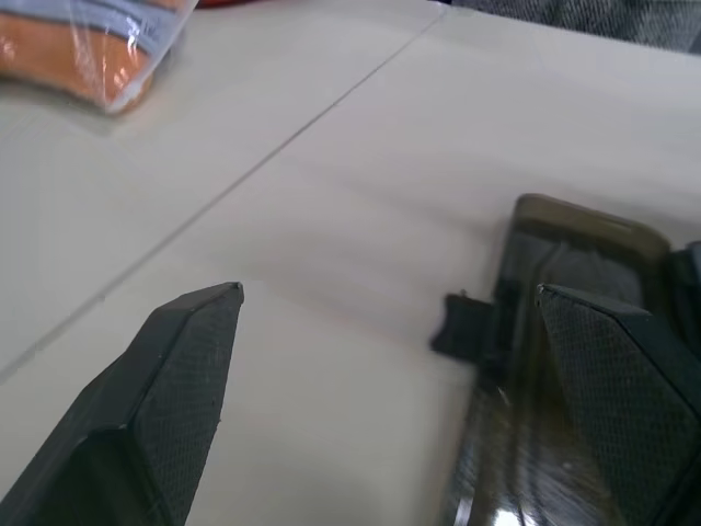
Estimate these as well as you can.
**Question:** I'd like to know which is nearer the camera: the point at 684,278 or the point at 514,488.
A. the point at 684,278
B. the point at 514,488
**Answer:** B. the point at 514,488

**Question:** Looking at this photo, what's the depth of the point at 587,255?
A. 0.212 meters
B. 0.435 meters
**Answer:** A. 0.212 meters

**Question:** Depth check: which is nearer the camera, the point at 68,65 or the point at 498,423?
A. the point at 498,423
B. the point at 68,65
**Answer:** A. the point at 498,423

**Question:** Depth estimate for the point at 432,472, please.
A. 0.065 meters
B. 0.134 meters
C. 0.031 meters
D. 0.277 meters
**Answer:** B. 0.134 meters

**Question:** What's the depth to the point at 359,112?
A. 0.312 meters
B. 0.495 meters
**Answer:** A. 0.312 meters

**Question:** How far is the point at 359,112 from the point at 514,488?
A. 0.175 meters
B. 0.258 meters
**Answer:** B. 0.258 meters

